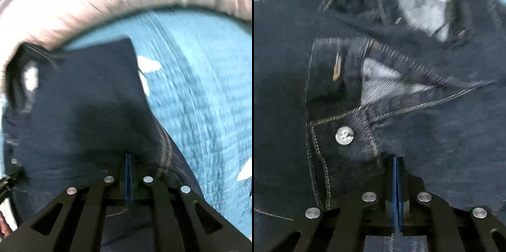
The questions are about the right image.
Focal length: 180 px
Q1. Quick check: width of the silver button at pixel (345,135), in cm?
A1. My estimate is 1.5 cm.

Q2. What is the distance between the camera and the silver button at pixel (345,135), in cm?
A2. I'd estimate 13.2 cm.

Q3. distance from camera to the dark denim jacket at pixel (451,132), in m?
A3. 0.145 m.

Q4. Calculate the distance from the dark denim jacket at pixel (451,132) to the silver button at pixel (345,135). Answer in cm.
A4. That's roughly 8.7 cm.

